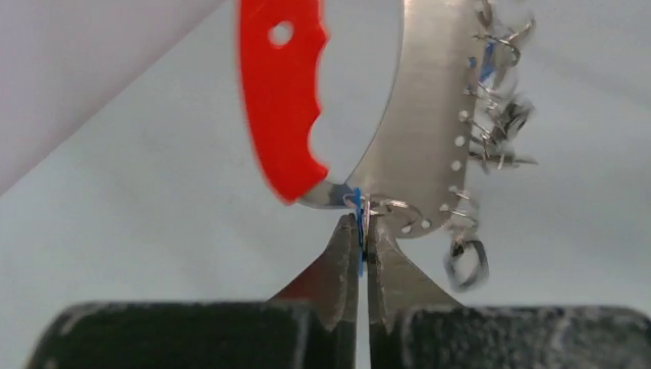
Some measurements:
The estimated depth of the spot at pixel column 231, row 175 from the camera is 514 mm.
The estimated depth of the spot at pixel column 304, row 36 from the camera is 143 mm.
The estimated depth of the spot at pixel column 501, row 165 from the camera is 419 mm.
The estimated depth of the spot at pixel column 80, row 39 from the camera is 576 mm.
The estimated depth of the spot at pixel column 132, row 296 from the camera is 479 mm.
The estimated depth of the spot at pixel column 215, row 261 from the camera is 468 mm.
